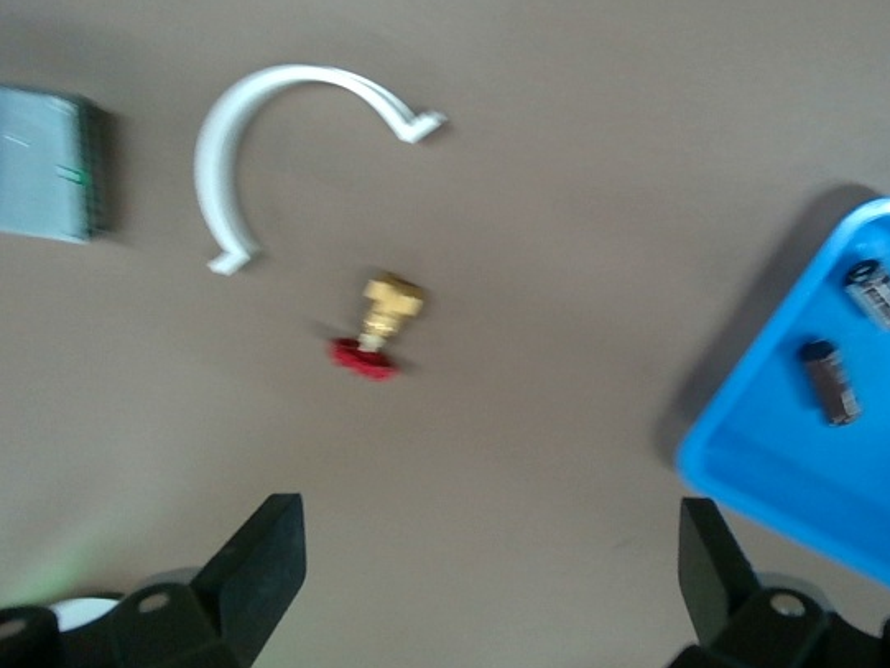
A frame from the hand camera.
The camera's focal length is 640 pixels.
L/R offset to the capacitor at <872, 287> from the tips? Answer: 25 centimetres right
In the image from the wrist camera, what shift lines the gripper up on the white curved bracket? Answer: 19 centimetres left, 16 centimetres up
Report the distance the capacitor at <872, 287> lies ahead of the fingertips along the gripper's heading. Answer: 28 centimetres
gripper pushed 20 centimetres where it points... still short of the white curved bracket? Write 1 for yes and 0 for no. Answer: 1
In the wrist cam, what up/down offset separates the end effector's pointing axis from the capacitor at <872, 287>? Answer: 4 centimetres up
